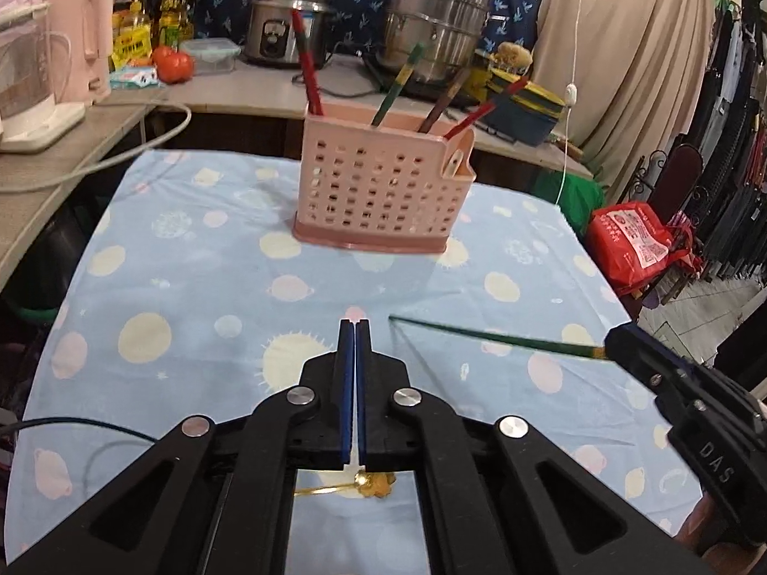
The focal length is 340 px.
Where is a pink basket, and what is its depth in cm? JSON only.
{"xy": [374, 189], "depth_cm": 33.7}
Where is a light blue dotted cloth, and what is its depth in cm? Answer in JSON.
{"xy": [195, 304], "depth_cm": 28.4}
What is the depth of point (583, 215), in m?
0.909
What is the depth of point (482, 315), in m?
0.337
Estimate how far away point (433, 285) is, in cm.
36.0
